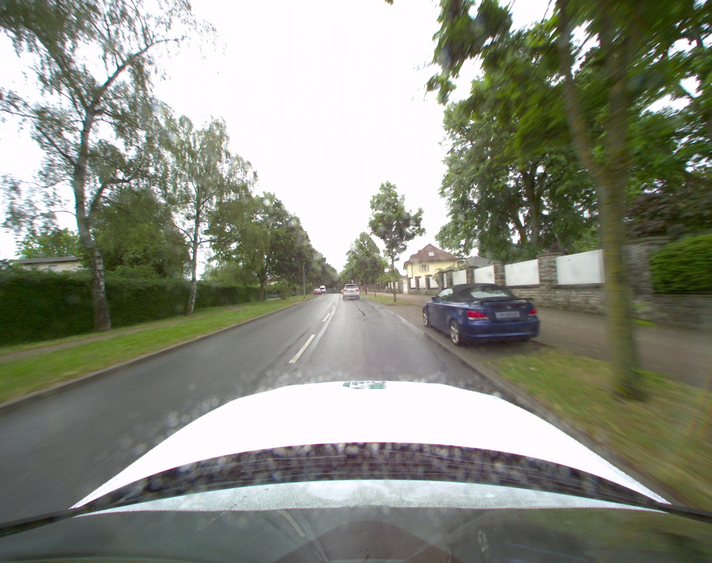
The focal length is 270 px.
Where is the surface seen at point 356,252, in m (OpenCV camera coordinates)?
(-0.67, -4.16, 40.57)

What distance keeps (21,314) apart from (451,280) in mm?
22676

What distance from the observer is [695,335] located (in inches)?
214

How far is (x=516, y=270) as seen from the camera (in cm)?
1276

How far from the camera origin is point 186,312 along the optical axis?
1796 cm

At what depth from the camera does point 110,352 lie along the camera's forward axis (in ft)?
19.1

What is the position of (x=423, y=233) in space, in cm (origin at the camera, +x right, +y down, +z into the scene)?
(466, -346, 2001)

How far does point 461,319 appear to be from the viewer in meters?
5.91

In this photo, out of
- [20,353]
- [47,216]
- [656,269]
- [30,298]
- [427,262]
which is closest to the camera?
[656,269]

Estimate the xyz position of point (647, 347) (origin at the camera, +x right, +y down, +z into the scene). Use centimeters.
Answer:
(522, 121, 484)

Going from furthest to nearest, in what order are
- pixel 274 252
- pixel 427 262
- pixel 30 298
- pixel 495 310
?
pixel 427 262
pixel 274 252
pixel 30 298
pixel 495 310

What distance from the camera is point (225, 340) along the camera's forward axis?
7622 mm

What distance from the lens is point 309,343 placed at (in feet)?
22.7

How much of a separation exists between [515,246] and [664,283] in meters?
16.4

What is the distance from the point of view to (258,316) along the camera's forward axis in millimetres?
12510

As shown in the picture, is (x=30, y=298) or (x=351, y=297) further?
(x=351, y=297)

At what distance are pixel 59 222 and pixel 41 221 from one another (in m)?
0.85

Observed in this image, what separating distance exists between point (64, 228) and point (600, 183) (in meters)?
16.2

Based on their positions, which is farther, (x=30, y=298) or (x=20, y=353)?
(x=30, y=298)

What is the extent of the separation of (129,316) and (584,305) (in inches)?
850

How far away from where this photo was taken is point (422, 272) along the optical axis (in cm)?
5917

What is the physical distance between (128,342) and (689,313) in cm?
1367

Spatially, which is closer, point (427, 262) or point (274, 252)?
point (274, 252)
